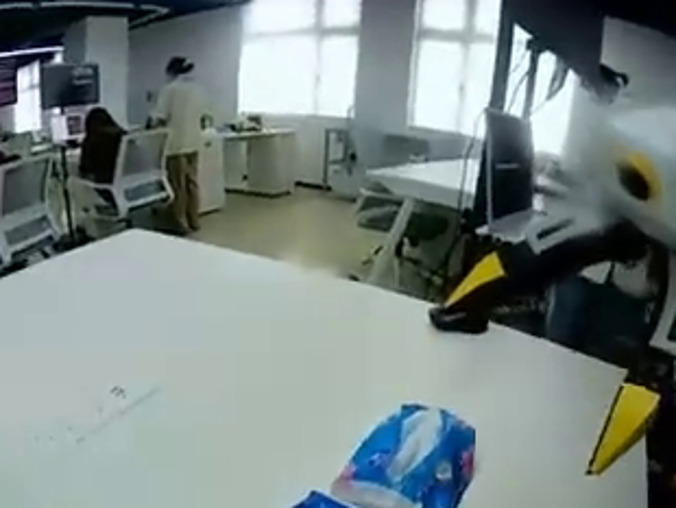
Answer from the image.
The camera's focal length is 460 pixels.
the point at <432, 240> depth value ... 254.9 cm
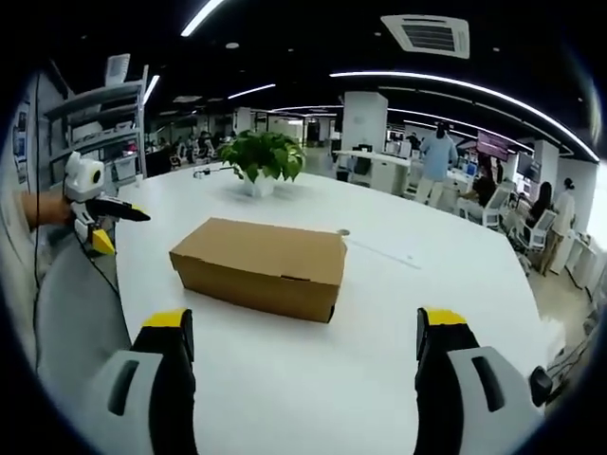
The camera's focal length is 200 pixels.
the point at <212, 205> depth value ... 76.0 cm
